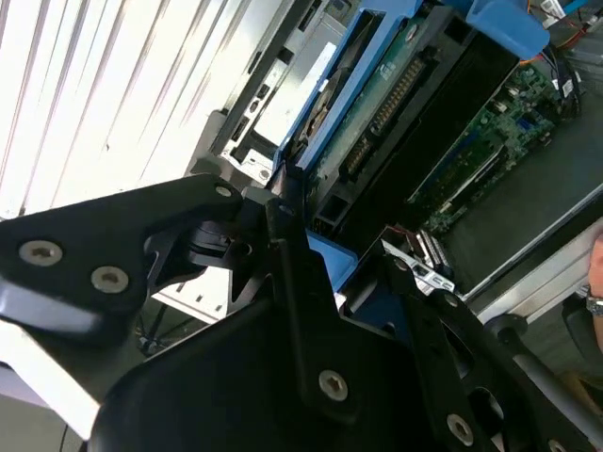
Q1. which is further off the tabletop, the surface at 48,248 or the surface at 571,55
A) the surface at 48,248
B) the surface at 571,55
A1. A

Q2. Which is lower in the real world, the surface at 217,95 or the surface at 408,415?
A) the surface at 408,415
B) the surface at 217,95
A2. B

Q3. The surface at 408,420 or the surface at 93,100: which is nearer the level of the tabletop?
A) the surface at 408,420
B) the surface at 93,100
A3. B

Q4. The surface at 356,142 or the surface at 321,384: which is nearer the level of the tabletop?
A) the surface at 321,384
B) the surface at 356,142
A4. B

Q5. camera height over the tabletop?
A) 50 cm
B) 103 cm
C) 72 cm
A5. A

